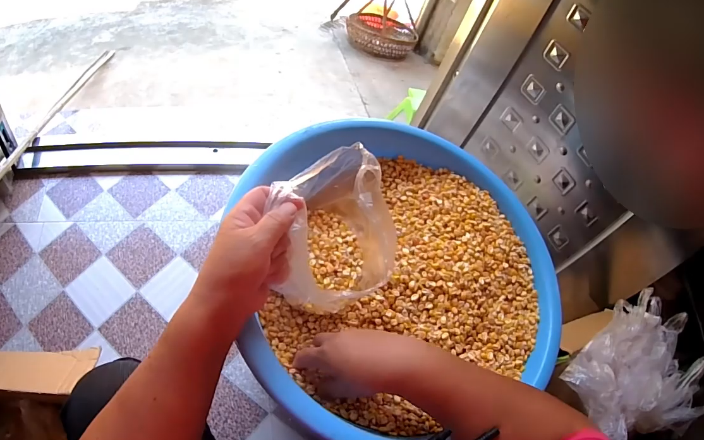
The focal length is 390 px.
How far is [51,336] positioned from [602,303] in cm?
126.2

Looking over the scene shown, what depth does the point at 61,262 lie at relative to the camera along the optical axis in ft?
2.47

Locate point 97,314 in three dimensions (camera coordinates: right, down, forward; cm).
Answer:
(-56.6, 21.3, 71.8)

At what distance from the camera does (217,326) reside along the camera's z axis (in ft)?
0.96

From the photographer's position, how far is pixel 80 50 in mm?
1494

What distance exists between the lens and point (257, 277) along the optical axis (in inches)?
12.19

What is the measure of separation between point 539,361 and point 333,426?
0.946ft

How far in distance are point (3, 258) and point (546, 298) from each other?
116.8 cm

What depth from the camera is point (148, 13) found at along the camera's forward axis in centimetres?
182.4

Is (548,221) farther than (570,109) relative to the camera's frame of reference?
Yes

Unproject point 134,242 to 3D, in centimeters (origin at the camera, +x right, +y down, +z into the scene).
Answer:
(-53.3, 5.2, 84.8)

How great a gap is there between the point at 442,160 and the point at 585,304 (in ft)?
1.91

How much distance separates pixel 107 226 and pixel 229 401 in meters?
0.54

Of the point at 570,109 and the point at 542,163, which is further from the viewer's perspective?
the point at 542,163

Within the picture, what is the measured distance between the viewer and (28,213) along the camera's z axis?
0.78m

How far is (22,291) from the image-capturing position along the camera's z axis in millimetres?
668

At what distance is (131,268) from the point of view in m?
0.81

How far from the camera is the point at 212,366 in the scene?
301mm

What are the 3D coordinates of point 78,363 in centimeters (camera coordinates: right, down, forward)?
(-43.8, 23.5, 48.5)

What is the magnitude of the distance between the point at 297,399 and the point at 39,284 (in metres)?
0.79
